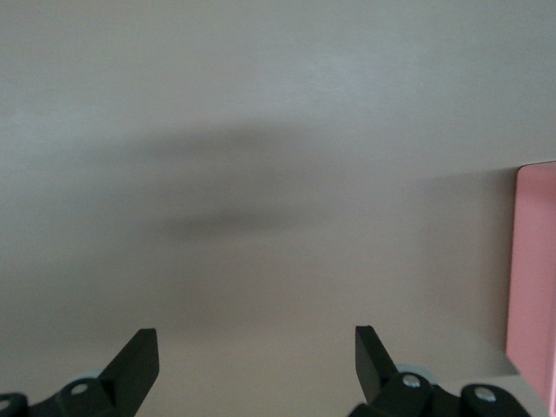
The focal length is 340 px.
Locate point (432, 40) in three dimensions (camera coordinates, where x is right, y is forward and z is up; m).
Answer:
(0.181, 0.396, 0.202)

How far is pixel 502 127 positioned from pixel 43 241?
63.1 cm

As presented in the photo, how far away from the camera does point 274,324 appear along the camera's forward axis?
49.7 centimetres

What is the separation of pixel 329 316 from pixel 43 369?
0.454m

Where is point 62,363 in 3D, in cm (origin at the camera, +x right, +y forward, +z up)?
(-33.7, 51.7, -23.9)

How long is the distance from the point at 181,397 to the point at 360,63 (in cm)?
55.5

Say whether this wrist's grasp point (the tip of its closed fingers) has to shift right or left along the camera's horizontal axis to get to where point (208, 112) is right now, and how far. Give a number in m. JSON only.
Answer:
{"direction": "left", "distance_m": 0.079}

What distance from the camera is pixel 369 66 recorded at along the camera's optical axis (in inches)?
15.91

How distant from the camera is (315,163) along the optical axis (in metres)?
0.436

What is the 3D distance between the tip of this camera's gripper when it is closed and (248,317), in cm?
34.6

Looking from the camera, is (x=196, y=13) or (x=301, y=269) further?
(x=301, y=269)

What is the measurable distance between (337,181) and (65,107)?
1.173 ft

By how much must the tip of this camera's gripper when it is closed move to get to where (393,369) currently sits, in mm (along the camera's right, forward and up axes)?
(49, -50, 5)

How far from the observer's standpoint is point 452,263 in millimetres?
470

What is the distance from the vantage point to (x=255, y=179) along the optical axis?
0.441 meters

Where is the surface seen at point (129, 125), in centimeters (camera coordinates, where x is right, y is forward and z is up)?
(-19.0, 42.4, 10.7)

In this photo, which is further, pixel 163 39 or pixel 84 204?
pixel 84 204

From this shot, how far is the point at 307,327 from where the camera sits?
1.633ft

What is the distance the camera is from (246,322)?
49.6cm

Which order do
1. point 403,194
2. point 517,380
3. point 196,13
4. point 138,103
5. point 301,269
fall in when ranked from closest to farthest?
point 196,13 → point 138,103 → point 403,194 → point 301,269 → point 517,380

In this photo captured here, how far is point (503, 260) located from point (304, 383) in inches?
13.63

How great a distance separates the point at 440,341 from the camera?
503mm

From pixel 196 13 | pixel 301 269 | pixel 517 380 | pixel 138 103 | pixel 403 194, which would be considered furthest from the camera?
pixel 517 380

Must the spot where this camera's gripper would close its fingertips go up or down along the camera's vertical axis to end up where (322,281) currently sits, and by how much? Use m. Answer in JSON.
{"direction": "down", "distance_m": 0.043}

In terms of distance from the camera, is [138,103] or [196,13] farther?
[138,103]

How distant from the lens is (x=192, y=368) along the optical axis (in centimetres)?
51.8

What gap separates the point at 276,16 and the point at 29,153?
14.17 inches
